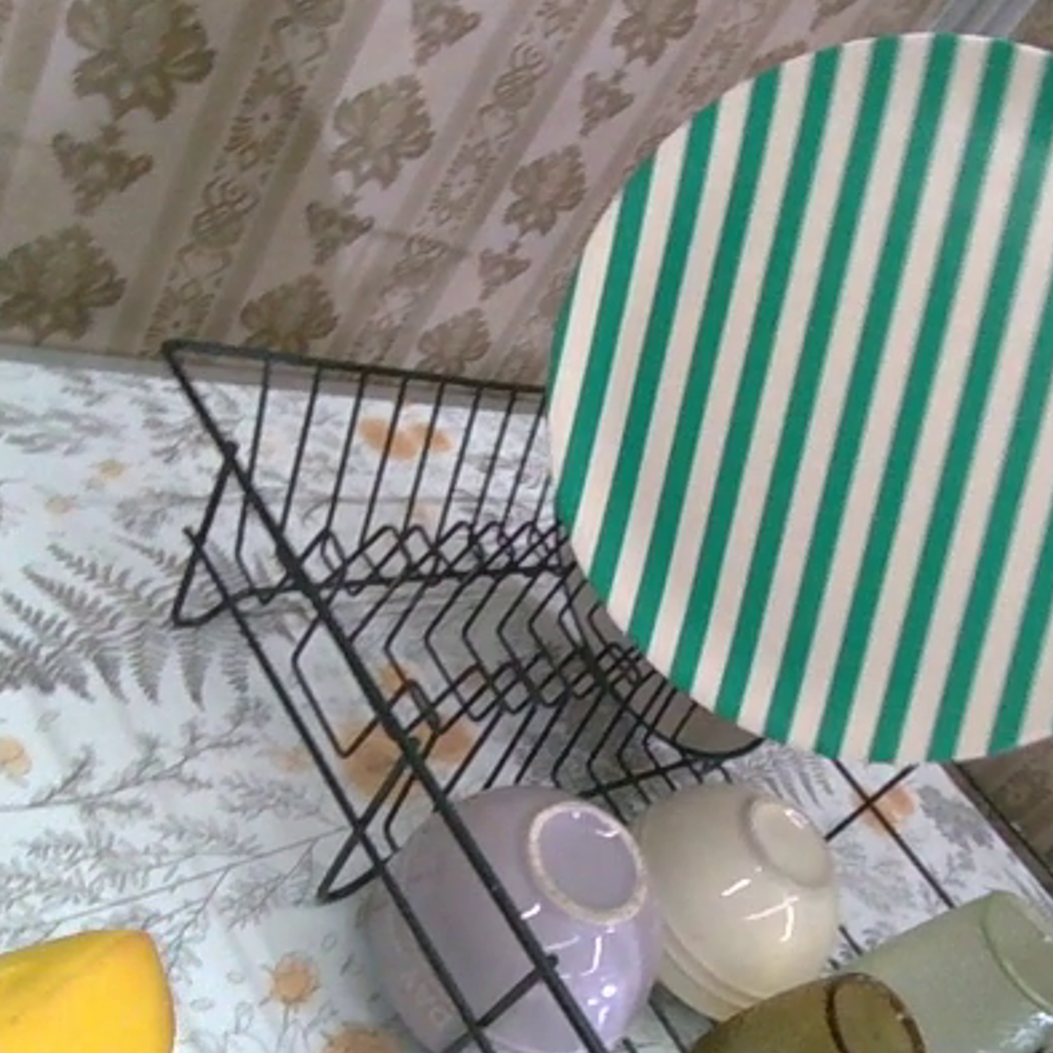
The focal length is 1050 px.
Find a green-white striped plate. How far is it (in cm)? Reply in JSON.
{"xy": [896, 487], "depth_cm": 36.4}
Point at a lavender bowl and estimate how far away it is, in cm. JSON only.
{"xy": [567, 867], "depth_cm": 37.7}
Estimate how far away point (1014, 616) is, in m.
0.360
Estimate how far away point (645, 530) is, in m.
0.378
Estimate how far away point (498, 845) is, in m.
0.372
